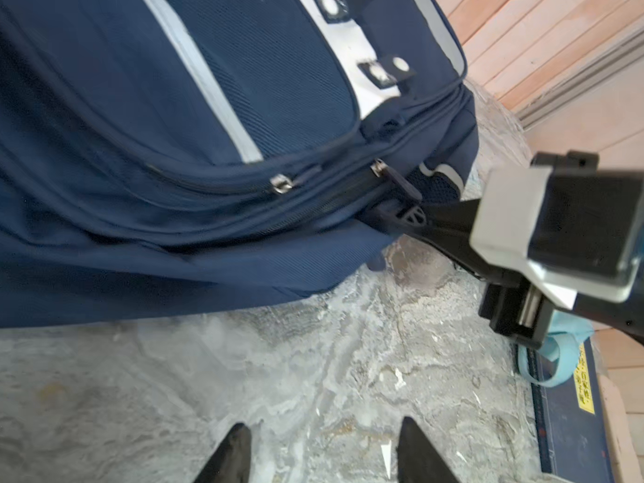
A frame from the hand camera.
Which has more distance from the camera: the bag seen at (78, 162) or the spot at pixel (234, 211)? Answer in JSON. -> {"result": "spot at pixel (234, 211)"}
